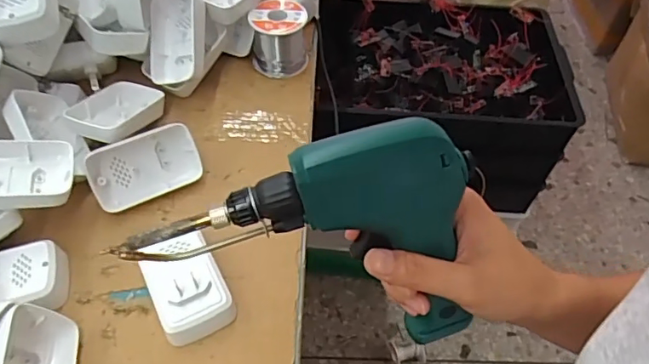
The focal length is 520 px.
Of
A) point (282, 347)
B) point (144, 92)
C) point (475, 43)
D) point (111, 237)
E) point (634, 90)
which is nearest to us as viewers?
point (282, 347)

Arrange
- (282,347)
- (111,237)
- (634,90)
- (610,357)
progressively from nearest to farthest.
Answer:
1. (610,357)
2. (282,347)
3. (111,237)
4. (634,90)

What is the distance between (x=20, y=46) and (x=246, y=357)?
343 millimetres

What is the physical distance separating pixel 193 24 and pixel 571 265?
116.0 centimetres

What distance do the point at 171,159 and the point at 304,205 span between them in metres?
0.27

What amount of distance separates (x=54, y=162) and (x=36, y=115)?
0.09 metres

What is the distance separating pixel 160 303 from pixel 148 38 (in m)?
0.28

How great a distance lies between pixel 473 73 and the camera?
3.219 feet

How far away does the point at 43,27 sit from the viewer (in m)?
0.46

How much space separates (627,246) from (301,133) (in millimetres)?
1180

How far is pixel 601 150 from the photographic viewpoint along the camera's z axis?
1.58 metres

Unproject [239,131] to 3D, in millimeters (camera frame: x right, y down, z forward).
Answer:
(-89, -53, 543)

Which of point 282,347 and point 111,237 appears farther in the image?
point 111,237

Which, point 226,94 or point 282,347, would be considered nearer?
point 282,347

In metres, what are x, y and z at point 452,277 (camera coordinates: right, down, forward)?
(0.072, 0.054, 0.293)

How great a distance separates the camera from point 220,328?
410mm

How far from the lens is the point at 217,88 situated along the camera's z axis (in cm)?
58.0

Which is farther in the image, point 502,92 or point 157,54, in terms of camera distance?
point 502,92

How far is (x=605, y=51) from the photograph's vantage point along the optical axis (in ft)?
6.04

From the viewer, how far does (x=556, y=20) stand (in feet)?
6.44

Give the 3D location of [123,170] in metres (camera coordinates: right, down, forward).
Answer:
(-0.186, -0.011, 0.480)

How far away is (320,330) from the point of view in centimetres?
119.1

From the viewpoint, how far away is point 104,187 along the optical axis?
1.559 ft
